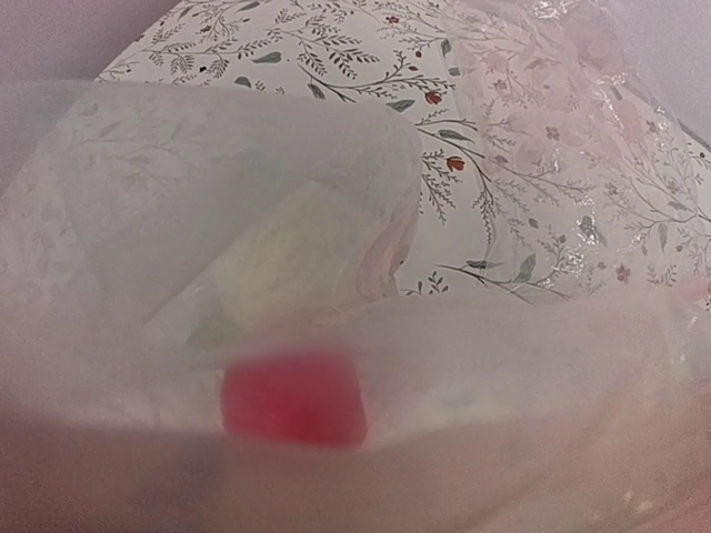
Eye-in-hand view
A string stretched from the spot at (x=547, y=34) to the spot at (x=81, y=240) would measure 506mm.
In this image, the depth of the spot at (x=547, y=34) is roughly 315mm.
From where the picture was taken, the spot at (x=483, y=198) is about 287mm away.
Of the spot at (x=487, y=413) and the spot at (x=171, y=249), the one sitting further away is the spot at (x=171, y=249).
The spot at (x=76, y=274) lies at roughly 273mm from the camera.
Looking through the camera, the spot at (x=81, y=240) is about 285mm away.
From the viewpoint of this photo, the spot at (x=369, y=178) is 292mm away.
